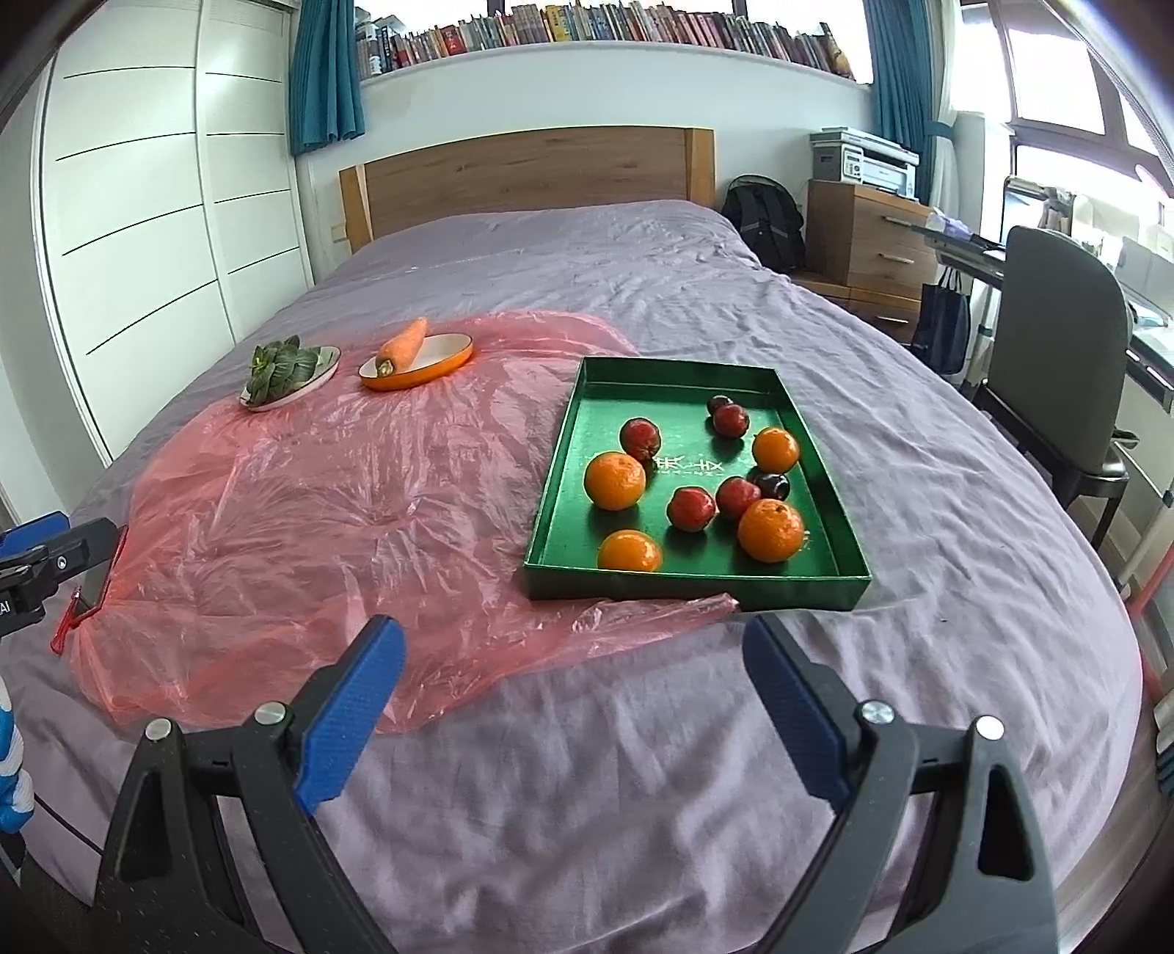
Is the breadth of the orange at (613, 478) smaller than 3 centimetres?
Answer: No.
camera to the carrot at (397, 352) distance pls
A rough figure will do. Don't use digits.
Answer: Fifty-six centimetres.
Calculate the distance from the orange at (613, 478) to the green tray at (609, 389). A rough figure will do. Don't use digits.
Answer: Twenty centimetres.
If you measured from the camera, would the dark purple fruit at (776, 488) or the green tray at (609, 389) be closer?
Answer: The dark purple fruit.
